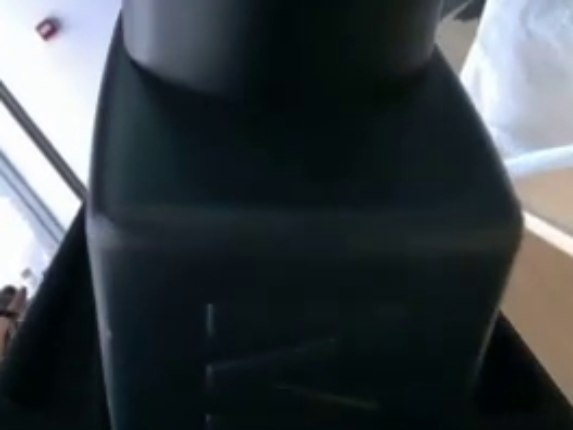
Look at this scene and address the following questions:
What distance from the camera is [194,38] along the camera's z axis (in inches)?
2.53

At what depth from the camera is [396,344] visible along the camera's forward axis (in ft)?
0.206

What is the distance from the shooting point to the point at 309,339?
0.062 meters

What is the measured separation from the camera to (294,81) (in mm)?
65

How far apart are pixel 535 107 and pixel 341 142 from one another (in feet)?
1.451

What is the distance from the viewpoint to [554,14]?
48.6cm

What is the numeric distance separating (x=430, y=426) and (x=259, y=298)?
0.95 inches

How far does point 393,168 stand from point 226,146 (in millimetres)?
14

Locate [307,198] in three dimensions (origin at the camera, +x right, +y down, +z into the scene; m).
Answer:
(0.002, -0.001, 0.058)

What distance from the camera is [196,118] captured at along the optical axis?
0.064 m

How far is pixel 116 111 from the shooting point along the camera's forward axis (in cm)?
6.5

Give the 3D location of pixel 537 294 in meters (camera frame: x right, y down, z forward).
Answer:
(0.374, 0.120, 1.115)

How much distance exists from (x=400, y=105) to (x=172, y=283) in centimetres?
2.8

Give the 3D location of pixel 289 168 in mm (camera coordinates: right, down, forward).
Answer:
(0, -4, 60)

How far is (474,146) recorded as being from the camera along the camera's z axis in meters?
0.065

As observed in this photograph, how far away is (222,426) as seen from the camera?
2.68 inches
